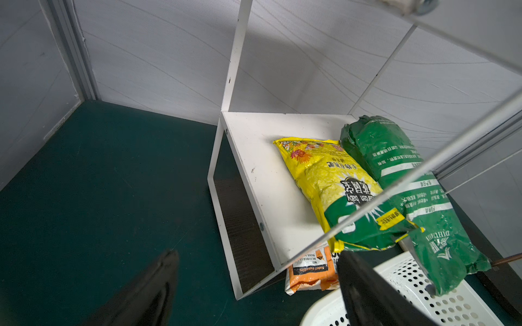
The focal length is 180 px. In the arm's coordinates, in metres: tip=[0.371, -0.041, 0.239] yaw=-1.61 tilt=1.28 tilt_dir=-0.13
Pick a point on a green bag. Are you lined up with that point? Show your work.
Green bag: at (450, 258)
Going straight down, the gripper lands at: (209, 319)
Error right in the image ≈ 0.233 m
Error up in the image ≈ 0.036 m
Image right, in the arm's axes = (cos(yaw), sin(yaw)) = (cos(-1.61), sin(-1.61)) = (-0.039, -0.999)
Image up, in the arm's axes = (-sin(yaw), cos(yaw)) = (0.999, -0.039)
Move = error right × image right + error up × image up = 0.233 × (-0.039, -0.999) + 0.036 × (0.999, -0.039) = (0.027, -0.234) m
Goal = tip + move = (0.371, -0.041) + (0.027, -0.234) = (0.398, -0.275) m
Distance to move = √(0.027² + (-0.234)²) = 0.236 m
Lined up (within 0.02 m)? 0.236 ≥ 0.02, so no
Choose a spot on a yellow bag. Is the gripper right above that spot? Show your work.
Yellow bag: at (336, 185)
Going straight down, the gripper lands at: (209, 319)
Error right in the image ≈ 0.084 m
Error up in the image ≈ 0.075 m
Image right, in the arm's axes = (cos(yaw), sin(yaw)) = (cos(-1.61), sin(-1.61)) = (-0.039, -0.999)
Image up, in the arm's axes = (-sin(yaw), cos(yaw)) = (0.999, -0.039)
Move = error right × image right + error up × image up = 0.084 × (-0.039, -0.999) + 0.075 × (0.999, -0.039) = (0.072, -0.087) m
Goal = tip + move = (0.371, -0.041) + (0.072, -0.087) = (0.443, -0.128) m
Distance to move = √(0.072² + (-0.087)²) = 0.113 m
Lined up (within 0.02 m)? 0.113 ≥ 0.02, so no
